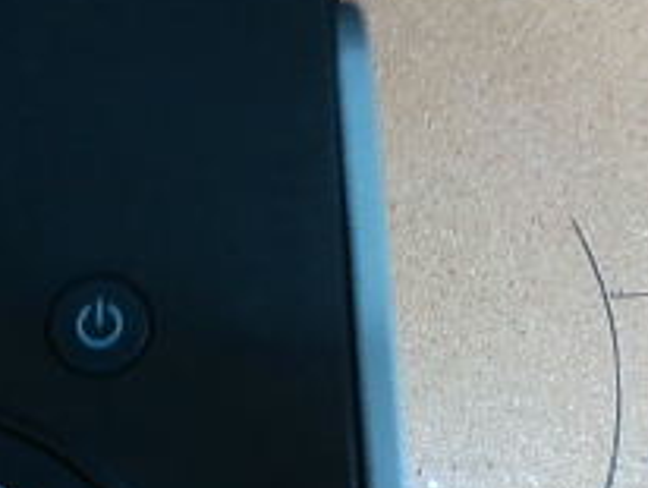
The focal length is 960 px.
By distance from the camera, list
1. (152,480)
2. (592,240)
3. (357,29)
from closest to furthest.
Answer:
(152,480)
(357,29)
(592,240)

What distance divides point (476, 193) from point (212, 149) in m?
0.34

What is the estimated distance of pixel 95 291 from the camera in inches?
4.58

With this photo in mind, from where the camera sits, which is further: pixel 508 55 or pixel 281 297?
pixel 508 55

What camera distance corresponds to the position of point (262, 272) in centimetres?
12.0

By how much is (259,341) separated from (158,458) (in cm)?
1.8

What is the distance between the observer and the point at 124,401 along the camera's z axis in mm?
113

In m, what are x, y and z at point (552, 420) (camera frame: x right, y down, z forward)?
(0.102, 0.079, 0.431)

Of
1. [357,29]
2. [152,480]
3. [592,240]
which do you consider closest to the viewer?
[152,480]

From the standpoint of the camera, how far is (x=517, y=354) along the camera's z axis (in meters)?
0.44

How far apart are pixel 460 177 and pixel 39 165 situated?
350 mm

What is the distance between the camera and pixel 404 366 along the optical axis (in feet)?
1.41

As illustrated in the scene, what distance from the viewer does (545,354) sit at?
438 millimetres

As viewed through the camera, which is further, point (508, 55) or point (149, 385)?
point (508, 55)

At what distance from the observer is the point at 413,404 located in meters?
0.42

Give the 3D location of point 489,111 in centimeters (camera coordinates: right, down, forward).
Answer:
(7.9, -6.4, 46.6)

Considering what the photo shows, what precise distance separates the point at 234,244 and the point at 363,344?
2.0 centimetres

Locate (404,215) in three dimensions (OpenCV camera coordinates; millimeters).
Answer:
(37, -13, 447)

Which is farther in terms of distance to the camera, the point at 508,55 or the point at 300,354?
the point at 508,55

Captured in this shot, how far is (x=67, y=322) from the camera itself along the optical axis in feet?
0.38

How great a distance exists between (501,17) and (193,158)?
0.39 metres

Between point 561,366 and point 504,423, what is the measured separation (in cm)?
3.8

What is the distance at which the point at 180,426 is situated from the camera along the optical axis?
113mm
